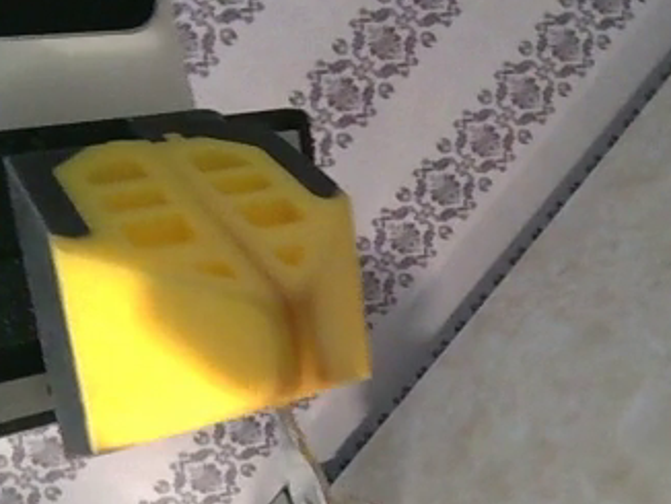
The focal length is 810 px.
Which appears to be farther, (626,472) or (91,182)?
(626,472)

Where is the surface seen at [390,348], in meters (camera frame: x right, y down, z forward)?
(0.053, 0.095, 0.785)

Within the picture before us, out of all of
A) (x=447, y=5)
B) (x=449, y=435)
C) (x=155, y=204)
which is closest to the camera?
(x=155, y=204)

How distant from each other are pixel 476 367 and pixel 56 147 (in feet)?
1.75

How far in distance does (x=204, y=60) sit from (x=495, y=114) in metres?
0.27

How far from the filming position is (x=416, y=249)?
30.48 inches

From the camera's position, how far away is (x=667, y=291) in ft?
1.74

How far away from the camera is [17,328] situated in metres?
0.17

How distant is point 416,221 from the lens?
2.524 feet

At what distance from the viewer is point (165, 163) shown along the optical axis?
14.7 cm

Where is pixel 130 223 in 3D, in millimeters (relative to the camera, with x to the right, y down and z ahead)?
(-32, -4, 127)

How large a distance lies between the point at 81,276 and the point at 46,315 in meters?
0.02

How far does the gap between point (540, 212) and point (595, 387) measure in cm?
30.2

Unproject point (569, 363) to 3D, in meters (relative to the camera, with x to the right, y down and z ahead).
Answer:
(0.165, 0.078, 0.562)

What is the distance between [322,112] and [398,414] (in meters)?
0.28

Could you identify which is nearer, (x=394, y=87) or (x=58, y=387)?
(x=58, y=387)

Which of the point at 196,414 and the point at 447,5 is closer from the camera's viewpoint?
the point at 196,414

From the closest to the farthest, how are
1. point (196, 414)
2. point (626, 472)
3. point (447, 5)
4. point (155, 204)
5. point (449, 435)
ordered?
point (196, 414) < point (155, 204) < point (626, 472) < point (449, 435) < point (447, 5)

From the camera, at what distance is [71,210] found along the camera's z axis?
0.423 ft

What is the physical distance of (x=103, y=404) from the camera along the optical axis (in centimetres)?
12.1

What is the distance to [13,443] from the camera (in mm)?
718

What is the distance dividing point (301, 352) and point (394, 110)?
2.139ft

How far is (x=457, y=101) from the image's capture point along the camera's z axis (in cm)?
75.9
